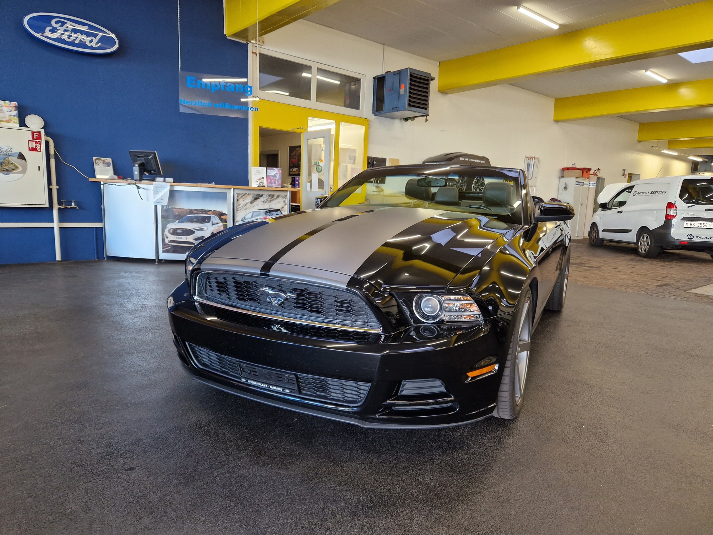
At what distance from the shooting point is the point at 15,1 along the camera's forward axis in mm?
5180

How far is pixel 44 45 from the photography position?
543cm

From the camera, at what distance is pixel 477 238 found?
183 cm

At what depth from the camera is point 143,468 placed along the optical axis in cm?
149

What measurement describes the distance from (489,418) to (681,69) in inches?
452

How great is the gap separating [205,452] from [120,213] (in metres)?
5.23

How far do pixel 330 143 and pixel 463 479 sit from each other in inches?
279

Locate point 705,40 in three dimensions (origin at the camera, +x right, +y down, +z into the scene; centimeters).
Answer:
(511, -332, 640)

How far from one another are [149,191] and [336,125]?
3.82m

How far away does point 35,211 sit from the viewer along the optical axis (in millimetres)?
5578

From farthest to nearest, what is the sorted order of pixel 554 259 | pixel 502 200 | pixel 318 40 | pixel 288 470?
pixel 318 40, pixel 554 259, pixel 502 200, pixel 288 470

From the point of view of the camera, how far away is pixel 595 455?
1662 mm

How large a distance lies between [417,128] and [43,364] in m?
8.48

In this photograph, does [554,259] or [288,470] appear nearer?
[288,470]

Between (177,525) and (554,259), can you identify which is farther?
(554,259)

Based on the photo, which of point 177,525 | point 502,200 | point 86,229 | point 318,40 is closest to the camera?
point 177,525

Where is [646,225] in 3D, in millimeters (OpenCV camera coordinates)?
(5626, -807, 8469)

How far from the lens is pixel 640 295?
16.1ft

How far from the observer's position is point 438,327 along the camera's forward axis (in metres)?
1.44

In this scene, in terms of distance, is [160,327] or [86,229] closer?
[160,327]

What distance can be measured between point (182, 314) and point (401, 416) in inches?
36.3

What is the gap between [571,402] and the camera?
211 centimetres

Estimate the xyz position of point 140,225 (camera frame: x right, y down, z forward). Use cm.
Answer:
(-289, -56, 583)
